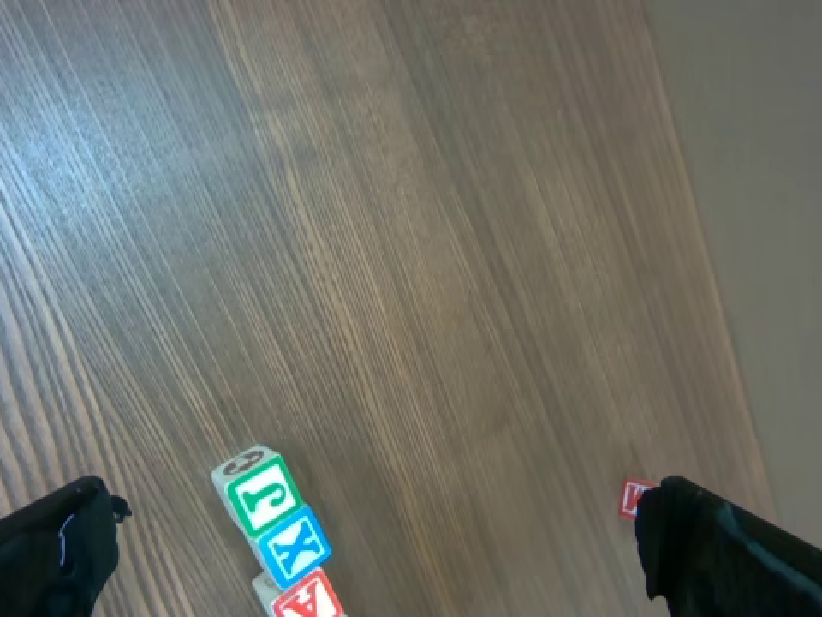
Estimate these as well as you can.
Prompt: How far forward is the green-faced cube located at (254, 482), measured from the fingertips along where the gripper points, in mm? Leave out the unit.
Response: 125

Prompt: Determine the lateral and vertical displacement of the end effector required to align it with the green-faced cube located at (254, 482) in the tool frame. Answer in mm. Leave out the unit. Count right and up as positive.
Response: -61, -113

